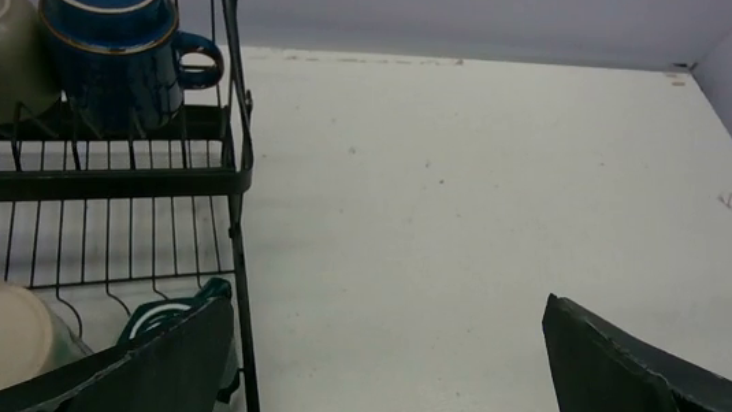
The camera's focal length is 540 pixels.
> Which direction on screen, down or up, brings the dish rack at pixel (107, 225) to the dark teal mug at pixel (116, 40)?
up
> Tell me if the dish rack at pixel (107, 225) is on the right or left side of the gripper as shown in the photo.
left
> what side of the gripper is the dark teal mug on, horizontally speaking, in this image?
left
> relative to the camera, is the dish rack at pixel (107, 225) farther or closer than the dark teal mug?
farther
